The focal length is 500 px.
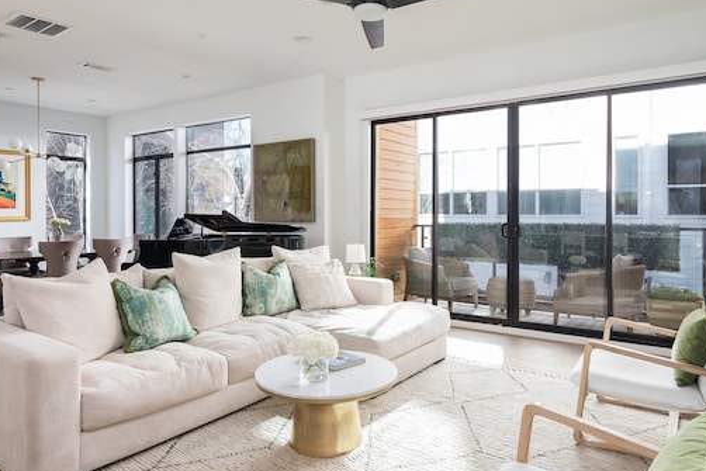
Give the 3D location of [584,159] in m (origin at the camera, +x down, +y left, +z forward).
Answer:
(-0.75, -2.28, 4.83)

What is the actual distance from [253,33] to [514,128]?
281 centimetres

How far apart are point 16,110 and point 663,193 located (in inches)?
356

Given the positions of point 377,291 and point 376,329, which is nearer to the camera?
point 376,329

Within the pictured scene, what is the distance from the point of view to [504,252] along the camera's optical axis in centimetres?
530

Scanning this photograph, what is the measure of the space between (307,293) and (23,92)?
5928 millimetres

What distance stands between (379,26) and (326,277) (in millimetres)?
2074

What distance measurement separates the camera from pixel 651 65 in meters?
4.33

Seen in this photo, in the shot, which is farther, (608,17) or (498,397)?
(608,17)

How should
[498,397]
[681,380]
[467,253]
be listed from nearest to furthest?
[681,380] < [498,397] < [467,253]

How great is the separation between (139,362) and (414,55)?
4.17 metres

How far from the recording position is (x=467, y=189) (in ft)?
18.3

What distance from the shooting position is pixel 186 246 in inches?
218

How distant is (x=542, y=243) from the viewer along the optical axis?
16.6ft

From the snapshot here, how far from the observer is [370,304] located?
4400 millimetres

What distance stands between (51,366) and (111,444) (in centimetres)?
52

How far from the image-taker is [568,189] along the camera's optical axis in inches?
193

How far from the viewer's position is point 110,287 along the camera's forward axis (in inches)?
120

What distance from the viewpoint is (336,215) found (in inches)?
250

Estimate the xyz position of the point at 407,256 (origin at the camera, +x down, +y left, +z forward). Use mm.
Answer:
(256, -670, 6122)

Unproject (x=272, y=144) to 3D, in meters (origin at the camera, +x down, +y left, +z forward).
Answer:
(-1.21, 1.07, 6.58)

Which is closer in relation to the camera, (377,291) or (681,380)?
(681,380)

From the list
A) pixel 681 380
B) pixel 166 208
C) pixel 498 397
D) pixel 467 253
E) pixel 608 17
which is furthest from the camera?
pixel 166 208
